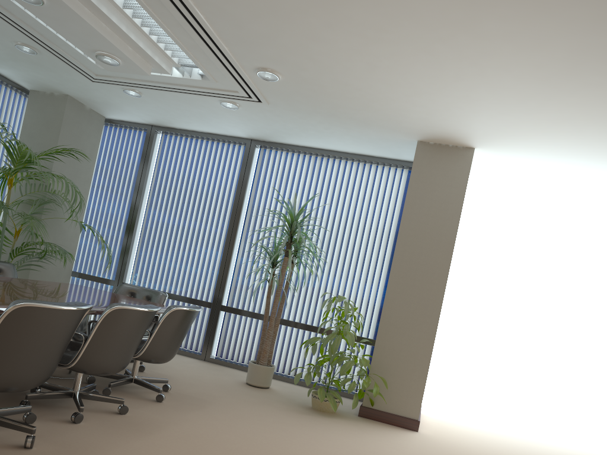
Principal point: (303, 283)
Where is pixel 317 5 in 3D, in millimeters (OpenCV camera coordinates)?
(91, -1809, 3399)

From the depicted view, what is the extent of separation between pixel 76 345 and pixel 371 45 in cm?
319

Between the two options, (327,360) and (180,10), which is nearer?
(180,10)

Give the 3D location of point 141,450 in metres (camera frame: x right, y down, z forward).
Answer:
(-1.02, 1.06, 3.31)

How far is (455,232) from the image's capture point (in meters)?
5.50

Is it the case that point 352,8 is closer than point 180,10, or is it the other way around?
point 352,8

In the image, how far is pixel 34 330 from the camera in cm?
281

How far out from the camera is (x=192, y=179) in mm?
7353

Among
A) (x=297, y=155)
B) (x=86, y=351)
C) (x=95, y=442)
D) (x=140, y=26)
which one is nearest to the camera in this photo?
(x=95, y=442)

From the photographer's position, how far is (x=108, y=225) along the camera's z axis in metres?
7.55

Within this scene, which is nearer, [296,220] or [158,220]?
[296,220]

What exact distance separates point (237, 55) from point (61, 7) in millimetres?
1360

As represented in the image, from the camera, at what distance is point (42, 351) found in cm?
292

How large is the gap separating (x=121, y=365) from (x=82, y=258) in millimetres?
4440

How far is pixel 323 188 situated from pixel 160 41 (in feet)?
9.54

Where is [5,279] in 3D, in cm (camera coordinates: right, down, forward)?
(-265, -3, 466)

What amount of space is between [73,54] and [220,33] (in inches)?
81.0

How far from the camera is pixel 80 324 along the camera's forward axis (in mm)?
4682

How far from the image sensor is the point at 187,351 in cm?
707

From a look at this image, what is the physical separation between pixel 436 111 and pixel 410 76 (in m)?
0.69

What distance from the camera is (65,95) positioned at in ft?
22.1

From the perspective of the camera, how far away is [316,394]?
546 centimetres

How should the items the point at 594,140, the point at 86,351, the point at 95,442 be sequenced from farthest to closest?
1. the point at 594,140
2. the point at 86,351
3. the point at 95,442
